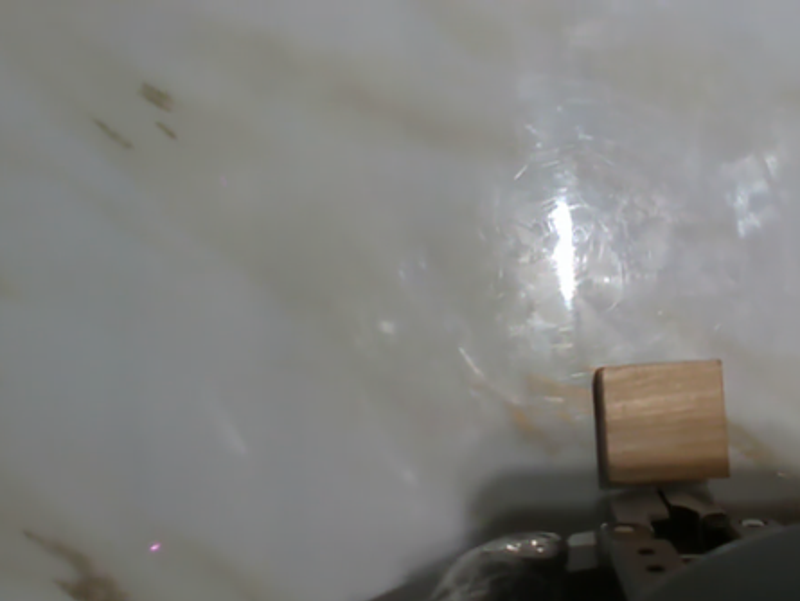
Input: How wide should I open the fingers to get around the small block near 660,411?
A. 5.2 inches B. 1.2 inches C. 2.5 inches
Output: B.
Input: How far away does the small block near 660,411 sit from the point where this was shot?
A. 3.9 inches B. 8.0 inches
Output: B.
